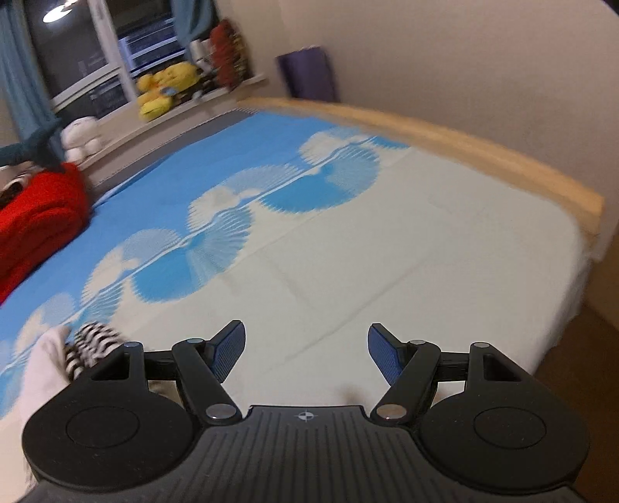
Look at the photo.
**Question:** For this image, determine the depth of the point at (211, 291). I need it in metres.
**Answer:** about 0.386 metres

**Question:** Between the point at (435, 156) and the point at (223, 451), which is nearer the lens?
**Answer:** the point at (223, 451)

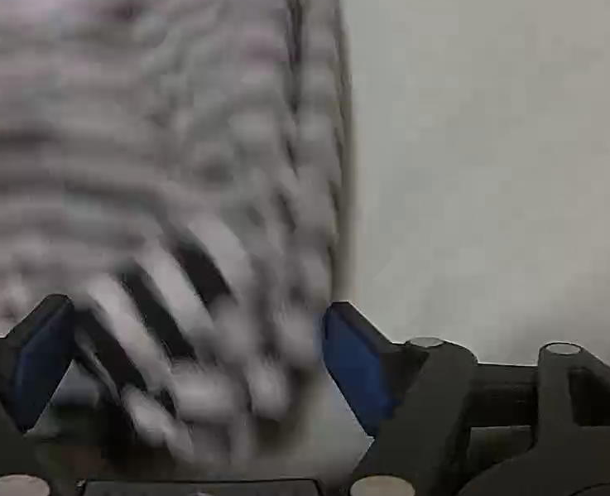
**Question:** For this image, determine the depth of the point at (436, 230). I need it in metres.
**Answer:** about 0.198 metres

**Question:** Between the point at (433, 382) and the point at (102, 3), which is nearer the lens?
**Answer:** the point at (433, 382)

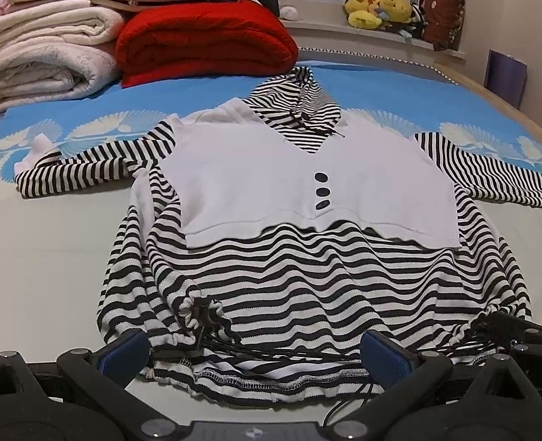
**Question:** For this image, determine the depth of the point at (246, 258). I need it in metres.
**Answer:** about 0.332 metres

**Question:** Between the point at (401, 21) and the point at (494, 98), which is nearer the lens?
**Answer:** the point at (494, 98)

